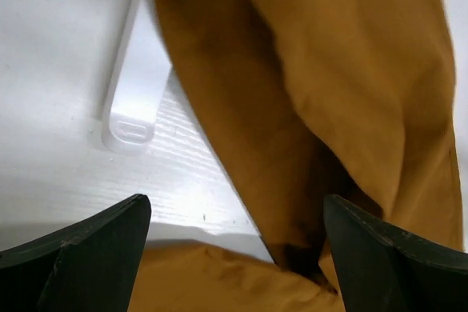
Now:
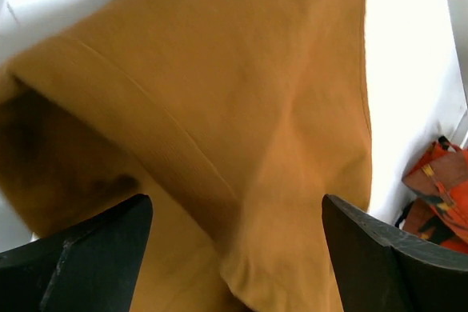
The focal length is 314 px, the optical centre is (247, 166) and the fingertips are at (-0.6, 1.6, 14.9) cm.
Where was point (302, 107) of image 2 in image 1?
[367, 6]
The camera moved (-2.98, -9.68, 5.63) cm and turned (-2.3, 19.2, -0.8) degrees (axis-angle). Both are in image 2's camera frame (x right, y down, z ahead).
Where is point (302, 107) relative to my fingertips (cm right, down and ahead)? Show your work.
Same point in image 1: (367, 6)
Lens distortion: small
Corrected for the turn = (367, 6) rotated by (2.3, -19.2, 0.8) degrees = (260, 2)
Disparity in y = 2 - 107 = -105 px
Pixels from centre = 2 - 166 = -164 px
Depth = (focal length * move down - pixels from centre * move ahead) / disparity = (314 * (-9.68) - (-164) * 5.63) / (-105) = (-3039.52 - (-923.32)) / (-105) = -2116.2 / (-105) = 20.2 cm
Right of the camera = (x - centre x) * depth / focal length = (302 - 247) * 20.2 / 314 = 3.5 cm
Down from the camera = (y - centre y) * depth / focal length = (107 - 166) * 20.2 / 314 = -3.8 cm
Offset = (right, down, depth) - fingertips = (3.5, -3.8, 20.2) - (-0.6, 1.6, 14.9) = (4.1, -5.4, 5.3) cm
Is that point where the fingertips would close? no
